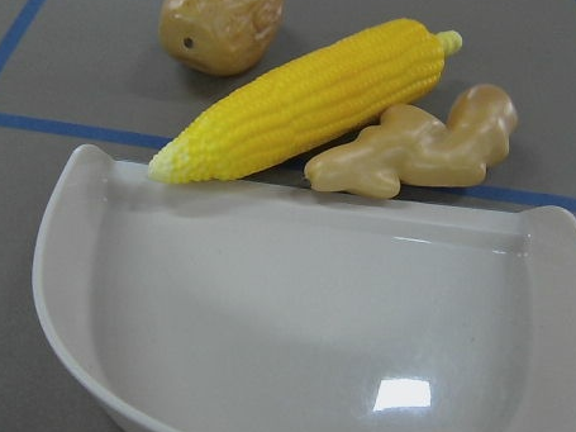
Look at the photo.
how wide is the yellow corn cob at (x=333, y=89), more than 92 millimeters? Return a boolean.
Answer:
False
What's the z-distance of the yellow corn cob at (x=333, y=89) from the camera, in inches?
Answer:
Its depth is about 11.5 inches.
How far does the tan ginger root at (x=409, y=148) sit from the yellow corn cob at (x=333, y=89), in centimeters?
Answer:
I'd say 4.8 centimeters.
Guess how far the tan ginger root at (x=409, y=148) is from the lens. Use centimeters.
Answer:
It's 29.7 centimeters away.
